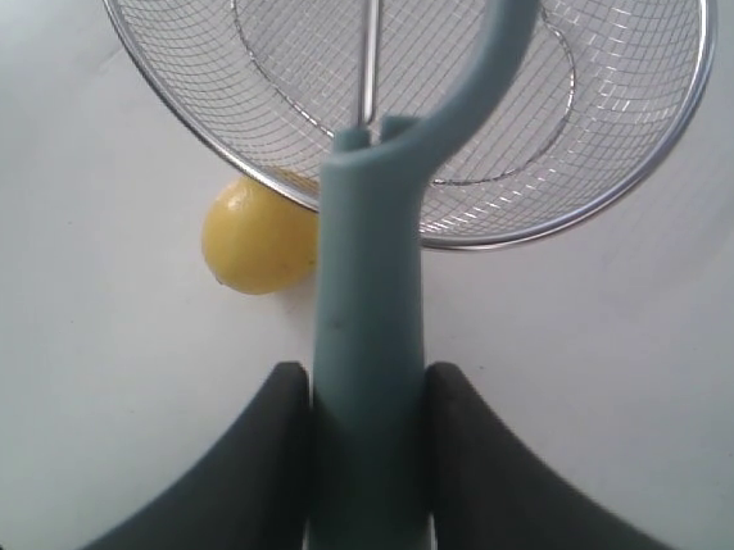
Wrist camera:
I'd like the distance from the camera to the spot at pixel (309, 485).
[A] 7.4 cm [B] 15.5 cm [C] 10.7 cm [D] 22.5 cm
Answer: C
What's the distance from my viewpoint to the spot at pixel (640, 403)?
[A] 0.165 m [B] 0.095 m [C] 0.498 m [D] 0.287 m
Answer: D
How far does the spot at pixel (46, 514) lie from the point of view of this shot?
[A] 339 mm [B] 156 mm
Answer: A
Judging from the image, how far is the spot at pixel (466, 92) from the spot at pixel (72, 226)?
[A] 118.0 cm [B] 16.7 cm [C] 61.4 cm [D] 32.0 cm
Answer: D
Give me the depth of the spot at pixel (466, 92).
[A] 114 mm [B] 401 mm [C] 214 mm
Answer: A
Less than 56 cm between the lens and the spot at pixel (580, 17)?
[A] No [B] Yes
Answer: B
